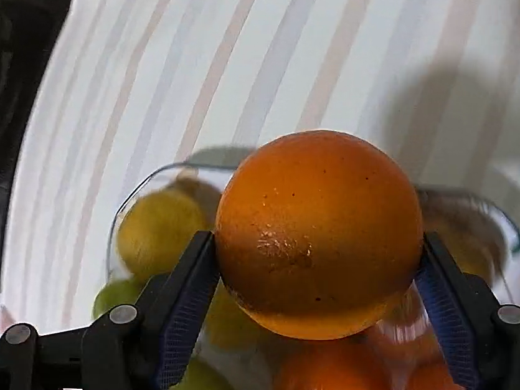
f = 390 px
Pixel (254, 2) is 0.000 m above the table.
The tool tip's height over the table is 0.082 m.
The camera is 0.209 m above the table.
